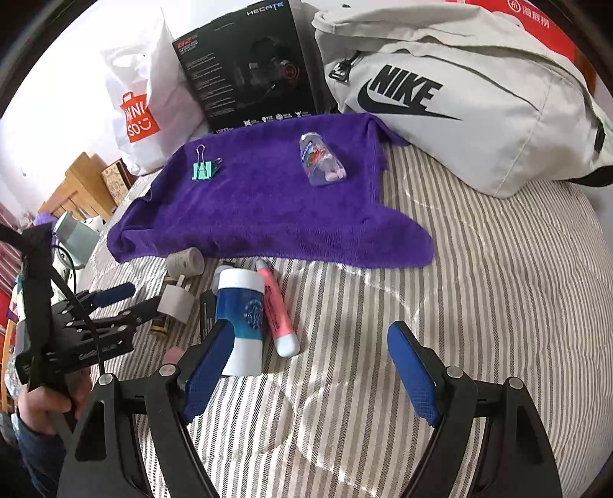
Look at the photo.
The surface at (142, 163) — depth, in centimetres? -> 37.3 cm, roughly.
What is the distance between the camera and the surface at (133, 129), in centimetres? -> Maybe 29.1 cm.
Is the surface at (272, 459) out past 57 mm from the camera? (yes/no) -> yes
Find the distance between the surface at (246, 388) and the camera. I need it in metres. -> Estimated at 0.155 m.
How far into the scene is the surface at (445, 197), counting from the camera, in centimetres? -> Approximately 21.1 cm.
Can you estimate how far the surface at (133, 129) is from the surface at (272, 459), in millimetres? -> About 517 mm, straight-line.
